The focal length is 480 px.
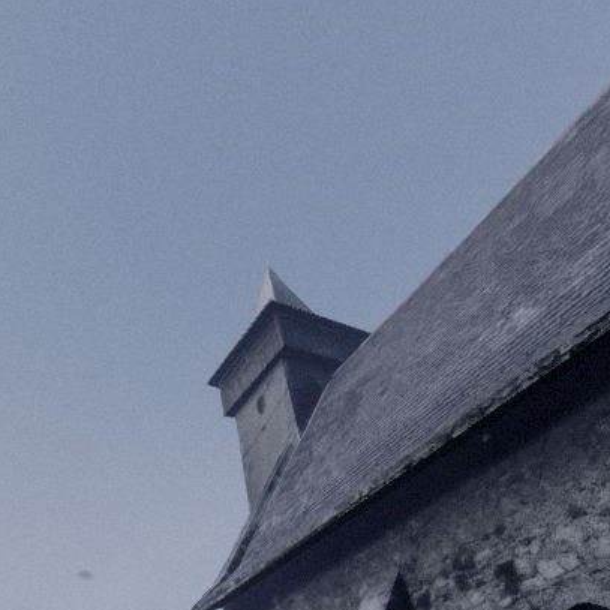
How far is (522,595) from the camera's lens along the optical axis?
454 cm

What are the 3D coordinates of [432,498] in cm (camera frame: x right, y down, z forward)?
(155, 240, 570)

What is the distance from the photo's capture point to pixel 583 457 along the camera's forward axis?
4.51m

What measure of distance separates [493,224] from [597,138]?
7.93 feet

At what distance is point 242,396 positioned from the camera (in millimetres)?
15371

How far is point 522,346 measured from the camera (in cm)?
558

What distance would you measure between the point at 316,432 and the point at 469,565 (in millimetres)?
6466

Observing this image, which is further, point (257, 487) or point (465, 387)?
point (257, 487)

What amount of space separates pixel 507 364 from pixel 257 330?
425 inches

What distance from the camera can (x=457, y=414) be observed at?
17.8ft

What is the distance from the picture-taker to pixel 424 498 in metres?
5.79

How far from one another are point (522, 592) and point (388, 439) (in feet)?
9.10

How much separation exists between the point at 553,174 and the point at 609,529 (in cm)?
692

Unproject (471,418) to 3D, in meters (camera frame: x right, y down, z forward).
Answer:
(1.73, 1.22, 4.98)

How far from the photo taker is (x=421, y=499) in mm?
5817

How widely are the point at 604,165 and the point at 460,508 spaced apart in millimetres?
5417

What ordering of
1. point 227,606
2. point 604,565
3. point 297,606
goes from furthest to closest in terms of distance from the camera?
point 227,606, point 297,606, point 604,565

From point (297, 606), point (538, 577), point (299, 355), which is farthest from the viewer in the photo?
point (299, 355)

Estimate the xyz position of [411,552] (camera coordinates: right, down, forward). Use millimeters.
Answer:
(1317, 3104, 5710)

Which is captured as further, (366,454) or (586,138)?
(586,138)

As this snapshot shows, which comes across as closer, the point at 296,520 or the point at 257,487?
the point at 296,520

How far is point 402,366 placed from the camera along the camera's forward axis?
9.09 metres

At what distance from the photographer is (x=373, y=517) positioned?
6.36 meters
